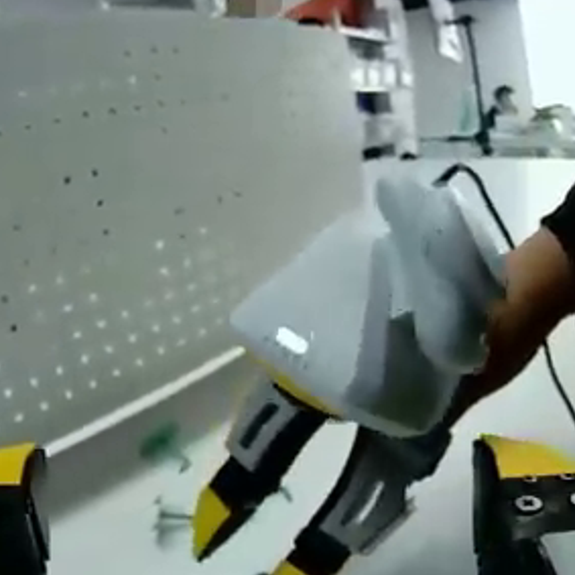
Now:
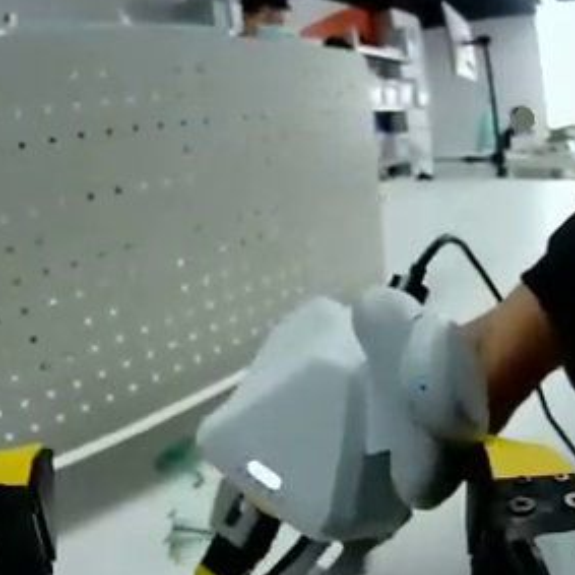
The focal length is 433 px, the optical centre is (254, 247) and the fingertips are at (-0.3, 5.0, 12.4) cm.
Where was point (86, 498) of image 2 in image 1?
[76, 485]
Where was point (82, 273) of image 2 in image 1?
[61, 259]
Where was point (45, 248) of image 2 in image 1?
[23, 235]
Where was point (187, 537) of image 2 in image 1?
[175, 524]
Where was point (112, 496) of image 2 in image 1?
[101, 482]
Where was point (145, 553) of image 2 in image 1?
[134, 539]
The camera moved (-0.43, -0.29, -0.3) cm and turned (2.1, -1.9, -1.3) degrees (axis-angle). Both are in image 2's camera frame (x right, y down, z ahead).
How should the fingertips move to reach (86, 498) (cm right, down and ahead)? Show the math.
In image 1: (76, 485)
Lens distortion: too large to triangulate
Depth ≈ 29.5 cm
Right of the camera ≈ -13.9 cm
Down from the camera ≈ 20.8 cm
From the fingertips = (right, down, depth) − fingertips = (-13.9, 20.8, 29.5) − (-0.3, 5.0, 12.4) = (-13.6, 15.8, 17.1) cm
Between the fingers? no
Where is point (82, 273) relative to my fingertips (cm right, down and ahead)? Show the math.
In image 1: (61, 259)
Lens distortion: too large to triangulate
Depth ≈ 34.1 cm
Right of the camera ≈ -14.4 cm
Down from the camera ≈ 2.2 cm
From the fingertips = (right, down, depth) − fingertips = (-14.4, 2.2, 34.1) − (-0.3, 5.0, 12.4) = (-14.1, -2.8, 21.7) cm
Between the fingers? no
